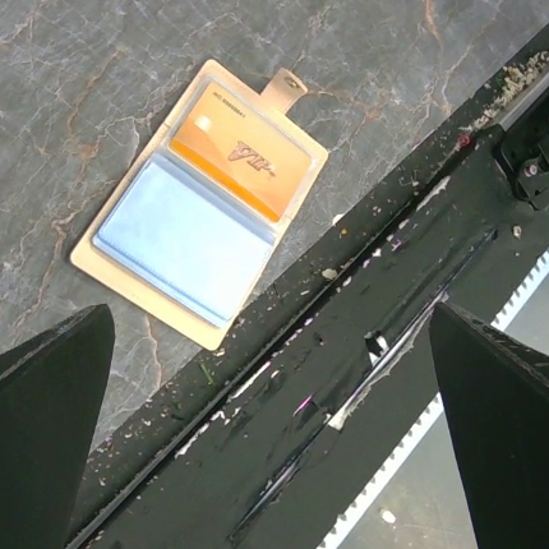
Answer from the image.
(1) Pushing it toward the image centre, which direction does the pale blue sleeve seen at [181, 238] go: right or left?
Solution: Right
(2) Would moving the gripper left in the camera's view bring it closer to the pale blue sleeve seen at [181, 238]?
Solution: Yes
